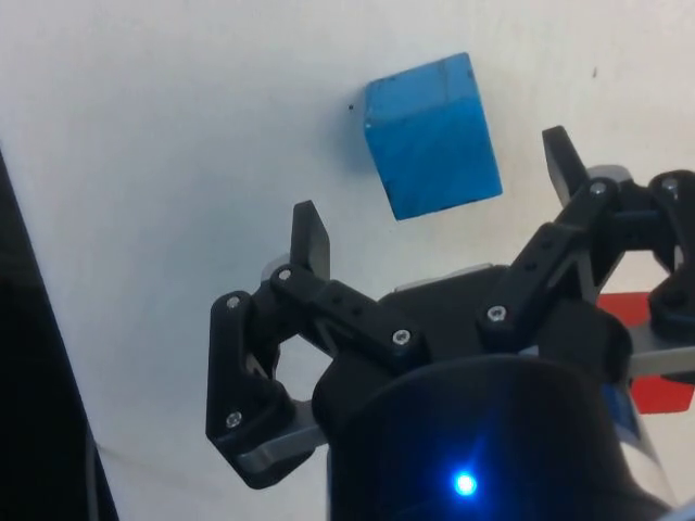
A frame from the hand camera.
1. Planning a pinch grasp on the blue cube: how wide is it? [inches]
1.9 inches
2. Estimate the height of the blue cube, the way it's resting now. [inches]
2.0 inches
